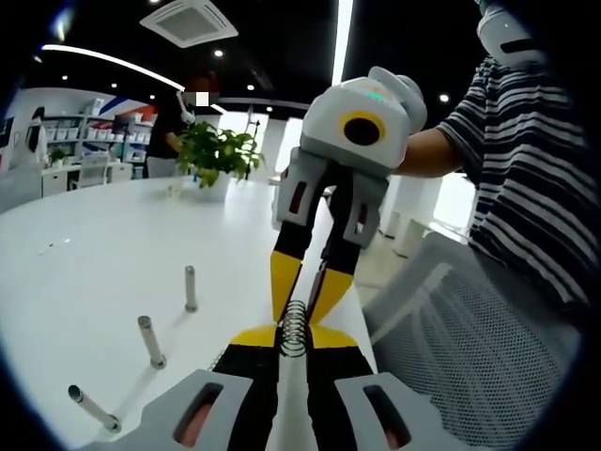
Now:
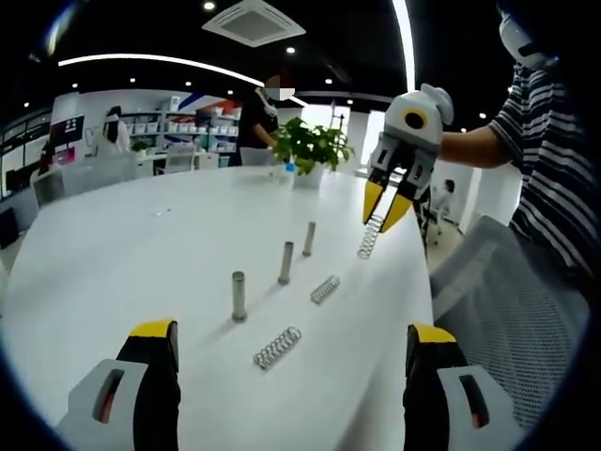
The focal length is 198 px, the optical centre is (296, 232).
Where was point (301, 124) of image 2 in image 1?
[208, 129]
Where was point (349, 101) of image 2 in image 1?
[269, 109]
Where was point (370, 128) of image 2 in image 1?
[287, 135]
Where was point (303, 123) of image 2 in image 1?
[210, 128]
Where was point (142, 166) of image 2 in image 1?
[57, 179]
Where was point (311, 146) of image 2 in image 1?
[216, 153]
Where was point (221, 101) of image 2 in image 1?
[142, 106]
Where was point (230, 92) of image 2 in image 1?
[152, 97]
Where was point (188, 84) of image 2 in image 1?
[114, 85]
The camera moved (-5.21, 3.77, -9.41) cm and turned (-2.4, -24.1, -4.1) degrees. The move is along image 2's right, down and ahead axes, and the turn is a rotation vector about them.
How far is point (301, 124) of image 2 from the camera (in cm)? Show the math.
Same point in image 1: (208, 129)
Lens distortion: too large to triangulate
Estimated depth ≈ 84.5 cm
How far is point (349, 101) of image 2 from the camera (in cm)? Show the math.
Same point in image 1: (269, 109)
Lens distortion: too large to triangulate
Estimated depth ≈ 435.1 cm
